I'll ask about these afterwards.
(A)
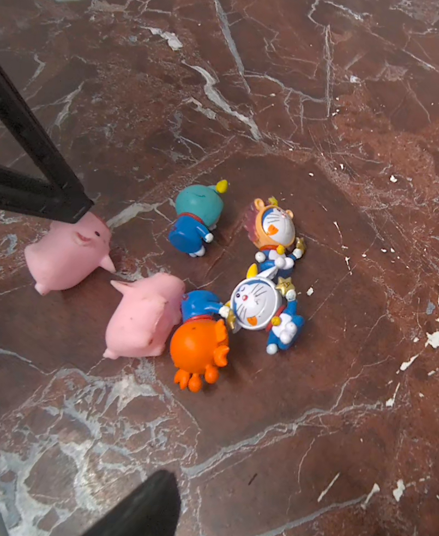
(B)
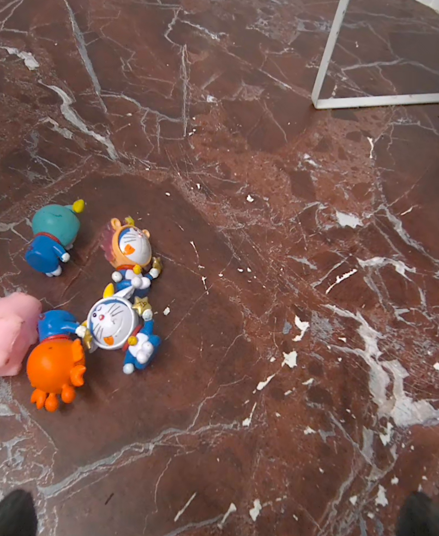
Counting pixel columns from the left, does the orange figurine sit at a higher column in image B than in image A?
no
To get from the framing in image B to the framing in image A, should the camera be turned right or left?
left
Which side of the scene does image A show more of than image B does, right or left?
left
